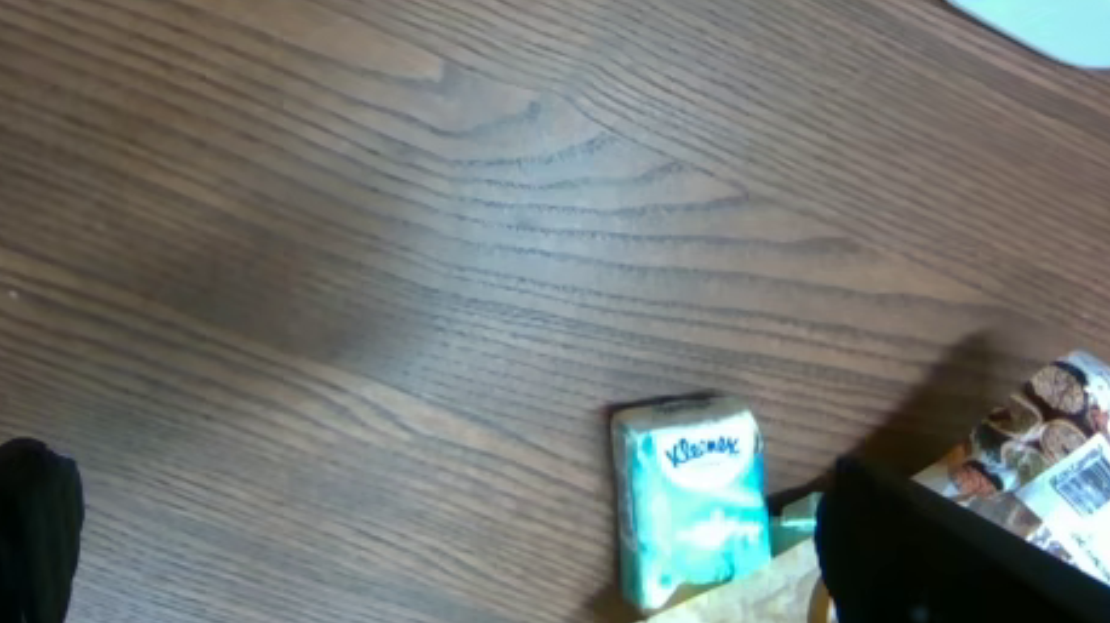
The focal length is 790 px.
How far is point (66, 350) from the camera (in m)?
0.283
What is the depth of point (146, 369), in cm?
28.7
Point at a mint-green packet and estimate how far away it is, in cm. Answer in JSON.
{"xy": [689, 439], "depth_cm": 28.7}
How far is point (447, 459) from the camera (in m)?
0.304
